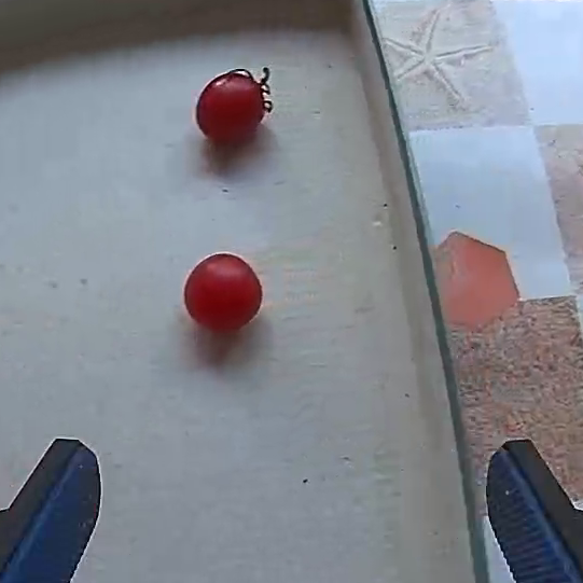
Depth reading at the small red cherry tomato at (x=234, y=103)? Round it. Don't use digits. Twenty-one centimetres
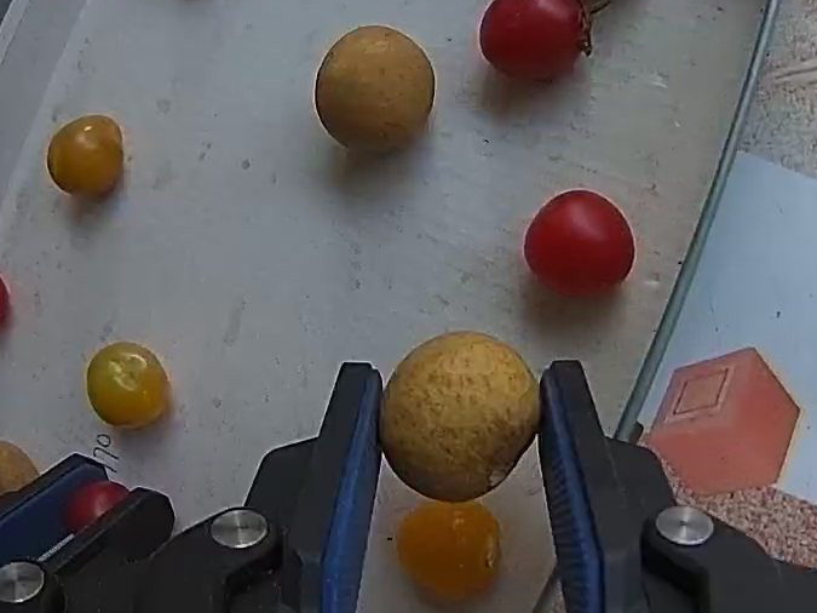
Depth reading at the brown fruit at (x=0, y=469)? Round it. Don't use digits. Eighteen centimetres
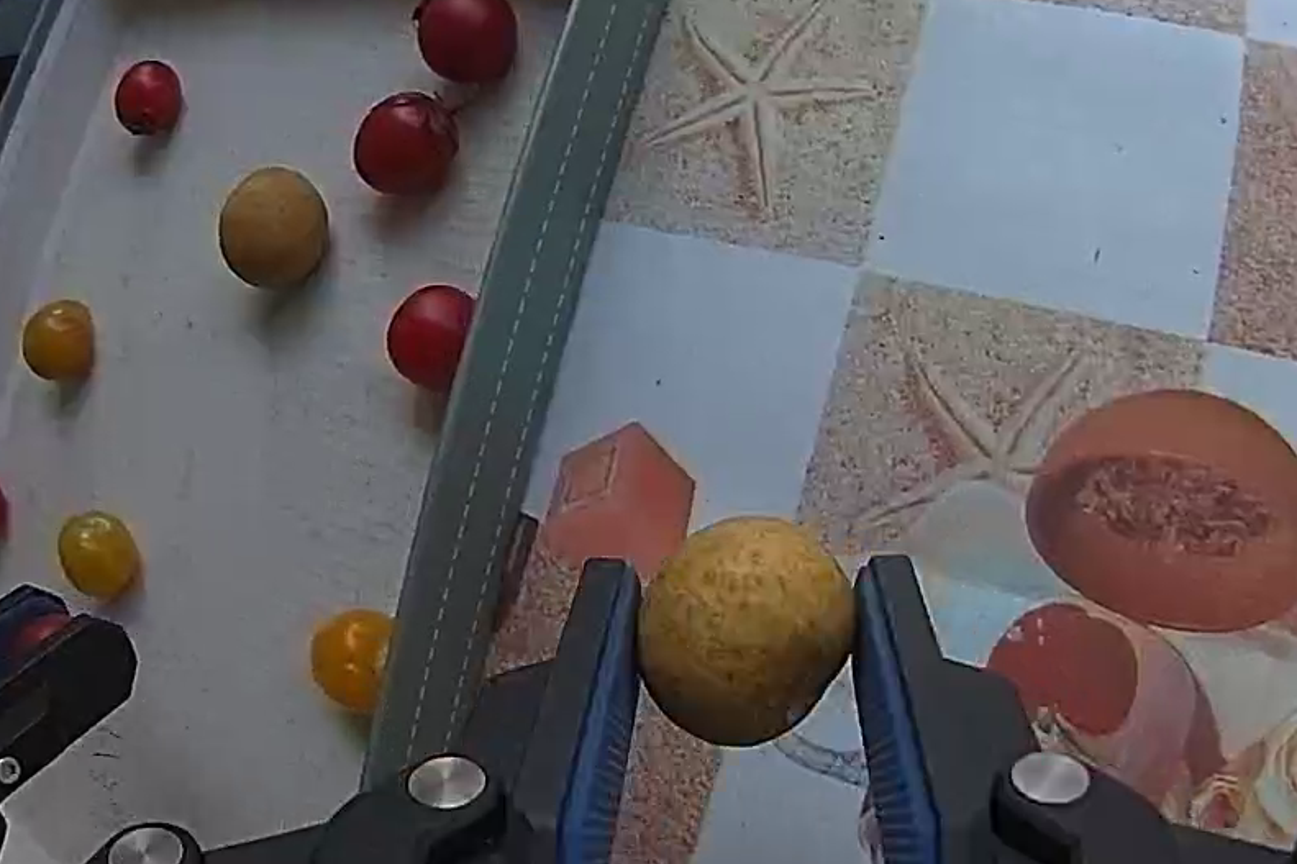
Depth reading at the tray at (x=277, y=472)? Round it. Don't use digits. Twenty-two centimetres
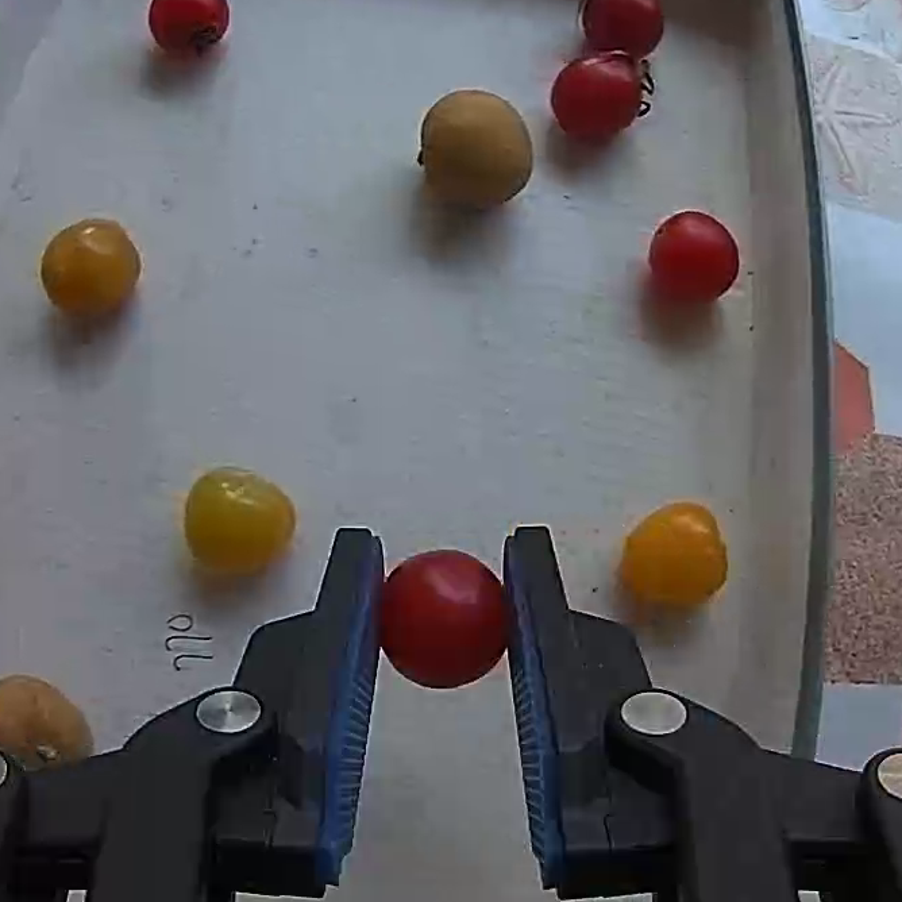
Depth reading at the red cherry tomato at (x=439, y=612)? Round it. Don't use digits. Eleven centimetres
